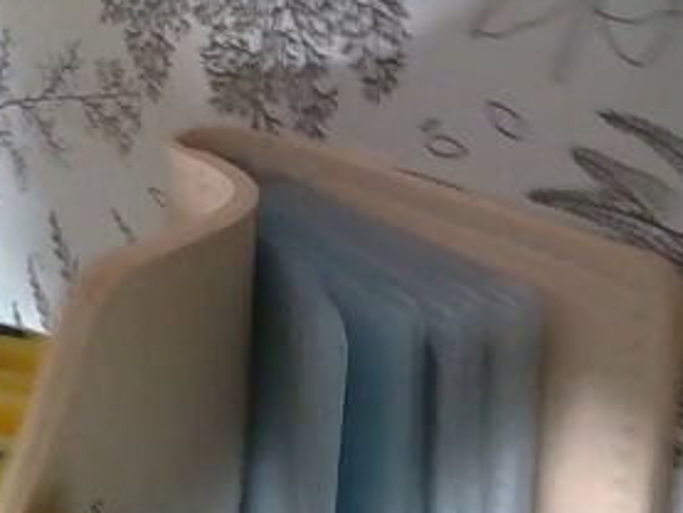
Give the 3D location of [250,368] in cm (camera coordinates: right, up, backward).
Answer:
(-1.2, -1.4, -12.6)

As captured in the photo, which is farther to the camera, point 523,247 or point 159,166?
point 159,166

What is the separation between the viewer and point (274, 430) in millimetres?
122

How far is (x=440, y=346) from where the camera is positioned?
105 millimetres

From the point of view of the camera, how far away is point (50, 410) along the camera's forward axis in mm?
94

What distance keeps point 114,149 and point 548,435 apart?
105 millimetres

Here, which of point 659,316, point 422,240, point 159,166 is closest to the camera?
point 659,316

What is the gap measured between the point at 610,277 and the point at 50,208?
142mm

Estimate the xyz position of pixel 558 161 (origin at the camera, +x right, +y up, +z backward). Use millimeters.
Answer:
(24, 10, -103)

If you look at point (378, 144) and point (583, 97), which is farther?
point (378, 144)

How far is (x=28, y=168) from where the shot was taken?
0.21m

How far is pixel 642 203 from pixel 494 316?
0.066ft

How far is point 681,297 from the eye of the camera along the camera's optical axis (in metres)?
0.10

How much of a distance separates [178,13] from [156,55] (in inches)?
0.42

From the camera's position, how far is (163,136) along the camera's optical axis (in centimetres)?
16.6

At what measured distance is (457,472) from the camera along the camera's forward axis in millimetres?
110

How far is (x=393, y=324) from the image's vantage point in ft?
0.35

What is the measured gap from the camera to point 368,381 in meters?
0.11

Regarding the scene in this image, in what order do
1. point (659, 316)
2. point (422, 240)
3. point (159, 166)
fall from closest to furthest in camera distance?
point (659, 316) < point (422, 240) < point (159, 166)

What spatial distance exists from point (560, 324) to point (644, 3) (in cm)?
3.5

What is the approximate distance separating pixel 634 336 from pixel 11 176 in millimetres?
164

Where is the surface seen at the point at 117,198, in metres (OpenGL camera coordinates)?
(-0.042, 0.011, -0.183)

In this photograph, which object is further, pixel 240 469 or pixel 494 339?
pixel 240 469
